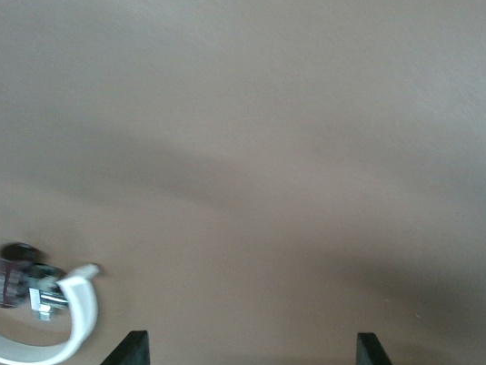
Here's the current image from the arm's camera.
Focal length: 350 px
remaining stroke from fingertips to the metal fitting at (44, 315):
19 centimetres
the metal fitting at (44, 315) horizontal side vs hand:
Left
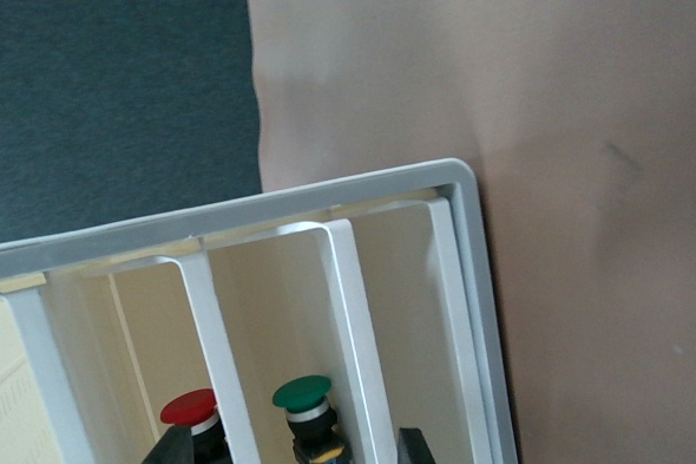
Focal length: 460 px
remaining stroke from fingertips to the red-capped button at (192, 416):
12 centimetres
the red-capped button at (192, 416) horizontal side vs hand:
Left
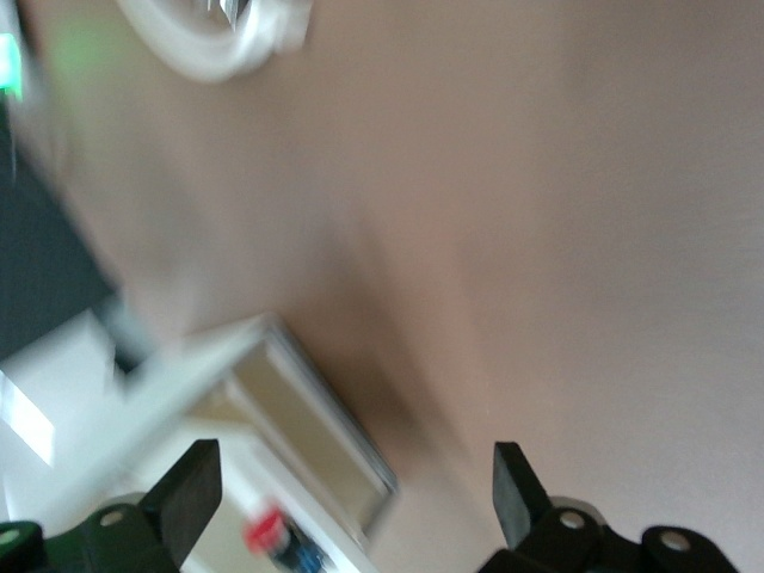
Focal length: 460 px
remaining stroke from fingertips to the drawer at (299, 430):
37 centimetres
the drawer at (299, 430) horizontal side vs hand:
Left
